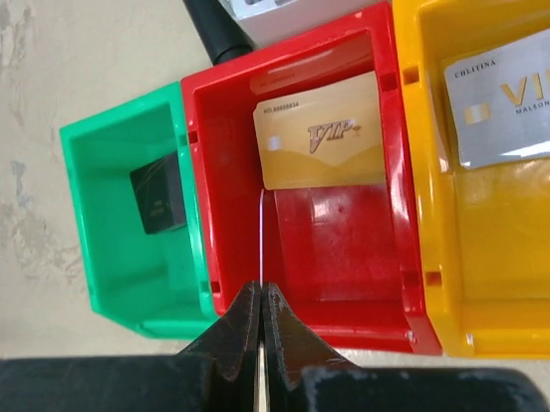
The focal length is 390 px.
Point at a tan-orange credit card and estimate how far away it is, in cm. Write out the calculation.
Position in the image: (319, 136)
Edge pixels: (314, 90), (323, 186)
Span in pixels = √((323 − 314)² + (186 − 90)²) = 96 px
Actual span ≈ 5.8 cm
Depth = focal length × actual span / span in pixels = 390 × 5.8 / 96 = 23.6 cm
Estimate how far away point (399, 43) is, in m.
0.166
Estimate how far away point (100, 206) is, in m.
0.297
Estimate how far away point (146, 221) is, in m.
0.321
